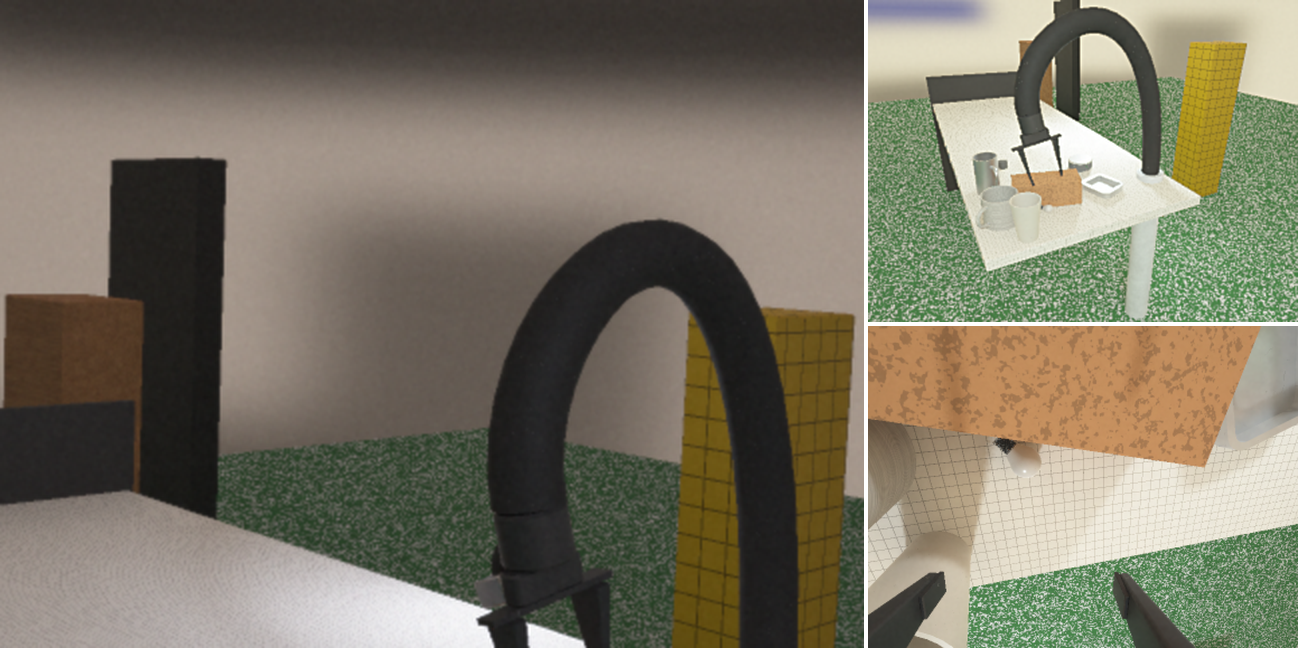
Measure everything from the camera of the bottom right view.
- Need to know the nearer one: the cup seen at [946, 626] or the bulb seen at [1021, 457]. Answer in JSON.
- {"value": "cup"}
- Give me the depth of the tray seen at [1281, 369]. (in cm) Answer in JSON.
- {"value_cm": 22.4}
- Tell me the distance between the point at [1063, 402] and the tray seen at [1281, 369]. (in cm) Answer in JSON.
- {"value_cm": 21.7}
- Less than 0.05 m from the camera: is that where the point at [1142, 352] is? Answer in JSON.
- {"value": false}
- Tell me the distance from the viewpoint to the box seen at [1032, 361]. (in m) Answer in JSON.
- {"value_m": 0.103}
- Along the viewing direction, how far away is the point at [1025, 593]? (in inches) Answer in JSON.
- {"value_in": 38.2}
